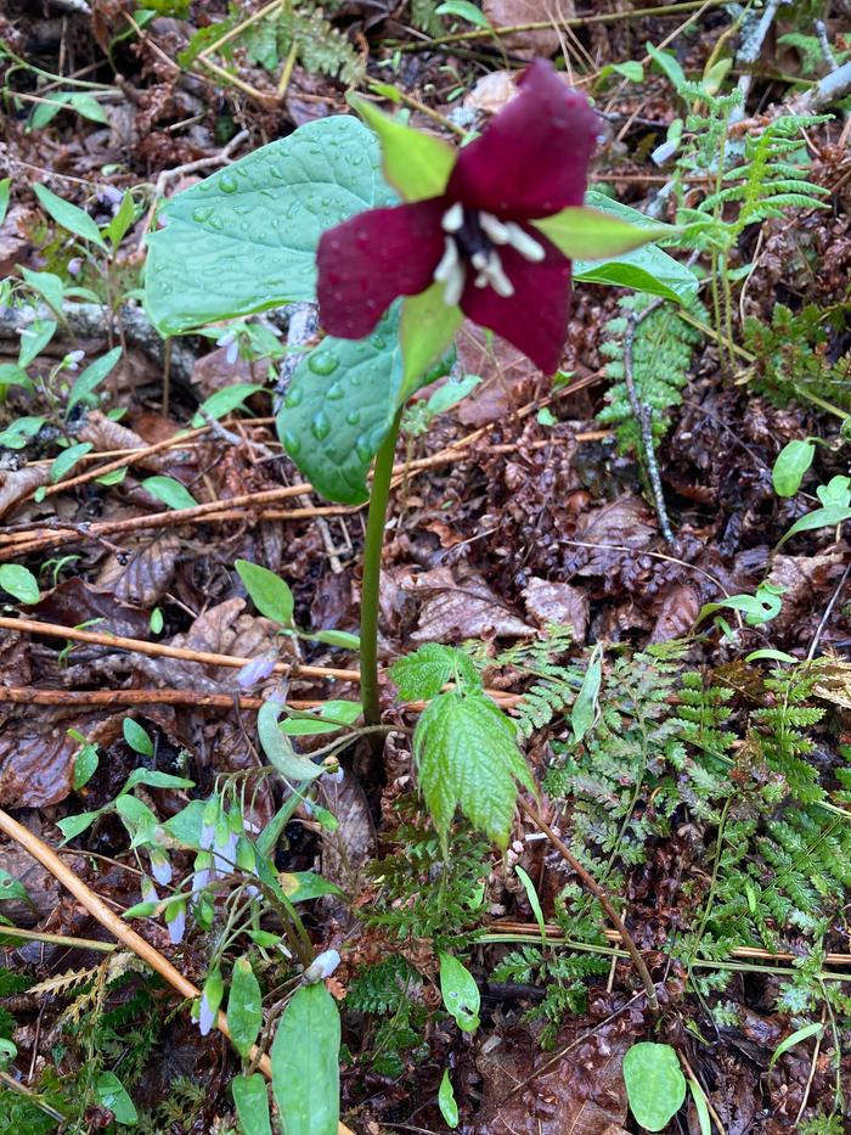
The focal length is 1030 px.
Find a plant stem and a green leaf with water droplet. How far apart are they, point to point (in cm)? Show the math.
Plant stem: at (376, 572), depth ≈ 28.9 cm
Green leaf with water droplet: at (259, 226), depth ≈ 27.0 cm
Gap in the image plane ≈ 9.5 cm
Depth gap = 28.9 − 27.0 = 1.9 cm
Straight-line distance = √(gap in the image plane² + depth gap²) = √(9.5² + 1.9²) = 9.7 cm
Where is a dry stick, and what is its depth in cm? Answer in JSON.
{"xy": [646, 419], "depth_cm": 40.9}
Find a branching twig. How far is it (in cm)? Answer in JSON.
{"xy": [601, 899], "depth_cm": 29.8}
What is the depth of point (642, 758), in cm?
32.5
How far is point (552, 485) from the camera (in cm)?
40.7
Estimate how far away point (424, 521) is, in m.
0.43
